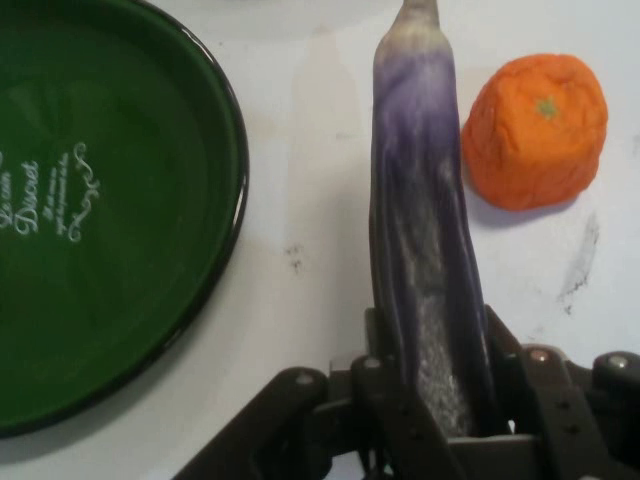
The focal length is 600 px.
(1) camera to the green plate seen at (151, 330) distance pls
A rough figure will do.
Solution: 26 cm.
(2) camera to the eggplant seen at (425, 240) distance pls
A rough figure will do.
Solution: 18 cm.
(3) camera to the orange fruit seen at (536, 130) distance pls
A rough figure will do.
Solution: 25 cm.
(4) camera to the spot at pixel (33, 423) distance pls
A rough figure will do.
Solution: 24 cm.
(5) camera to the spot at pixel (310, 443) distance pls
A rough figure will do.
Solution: 13 cm.
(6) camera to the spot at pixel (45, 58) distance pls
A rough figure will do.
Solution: 32 cm.
